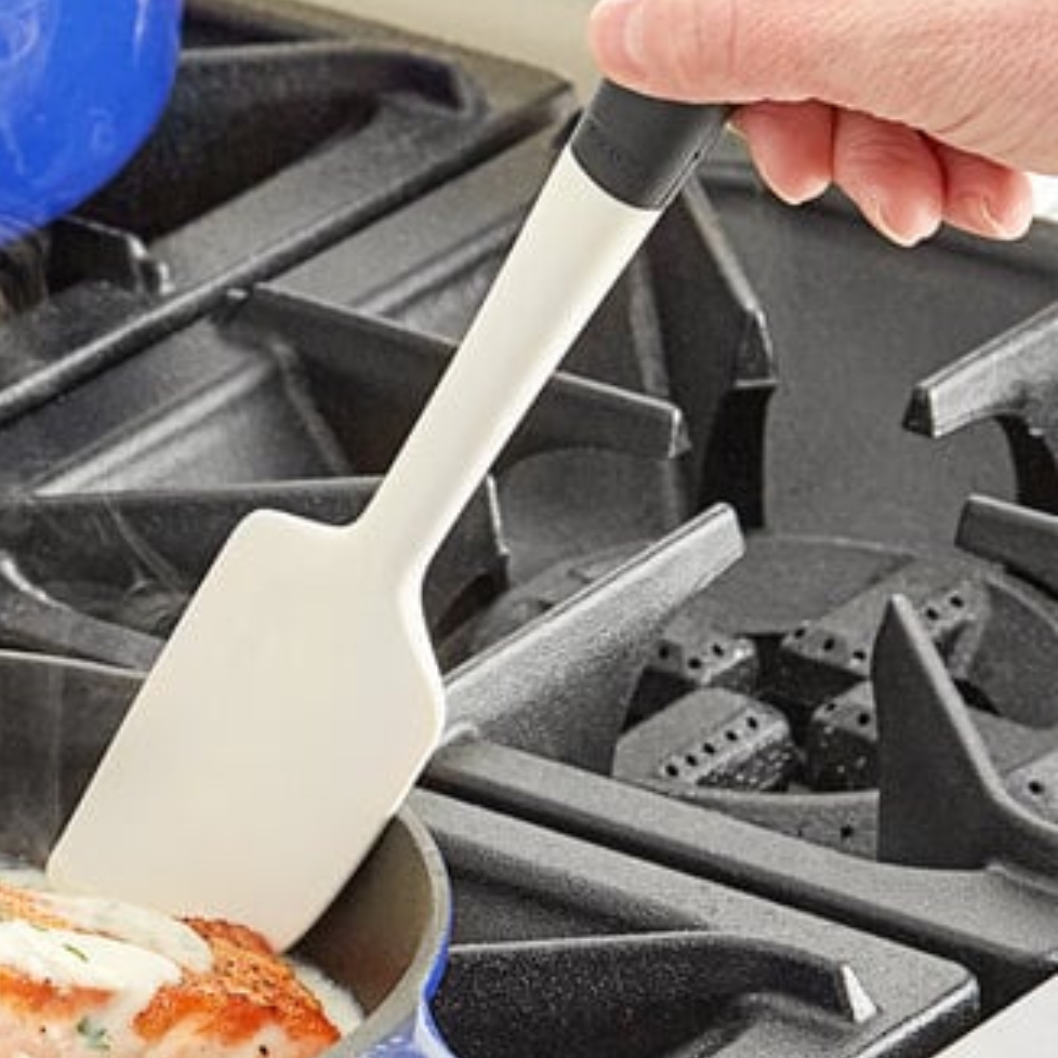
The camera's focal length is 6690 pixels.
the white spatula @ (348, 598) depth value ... 109.7 cm
